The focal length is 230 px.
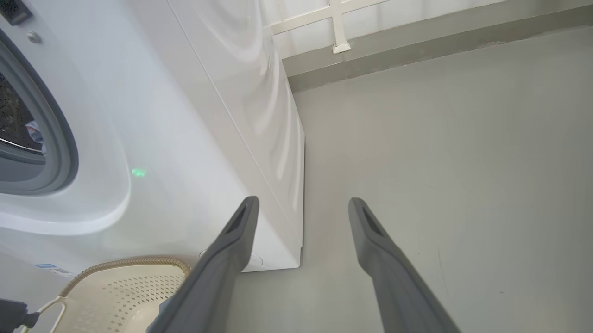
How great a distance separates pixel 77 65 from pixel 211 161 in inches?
4.62

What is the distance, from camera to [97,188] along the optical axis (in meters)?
0.275

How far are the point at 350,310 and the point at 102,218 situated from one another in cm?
37.6

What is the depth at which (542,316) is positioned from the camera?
25.0cm

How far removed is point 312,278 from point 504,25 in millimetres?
936

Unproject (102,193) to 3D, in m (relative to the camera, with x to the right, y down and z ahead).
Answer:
(-0.246, 0.035, 0.280)

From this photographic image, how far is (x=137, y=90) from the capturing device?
16.4cm

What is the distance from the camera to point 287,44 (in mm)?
848

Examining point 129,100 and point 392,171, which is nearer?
point 129,100

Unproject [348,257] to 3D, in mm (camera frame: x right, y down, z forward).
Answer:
(86, 154, 378)

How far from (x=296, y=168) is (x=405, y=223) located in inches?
8.81

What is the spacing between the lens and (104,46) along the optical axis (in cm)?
14.3

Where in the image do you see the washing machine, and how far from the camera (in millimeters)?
[186, 116], 178 millimeters

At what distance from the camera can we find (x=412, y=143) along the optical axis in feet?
1.714

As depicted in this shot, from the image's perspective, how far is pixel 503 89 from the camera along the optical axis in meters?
0.555

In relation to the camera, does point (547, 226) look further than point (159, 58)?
Yes

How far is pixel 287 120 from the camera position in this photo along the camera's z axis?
1.524ft

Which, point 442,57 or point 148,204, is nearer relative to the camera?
point 148,204
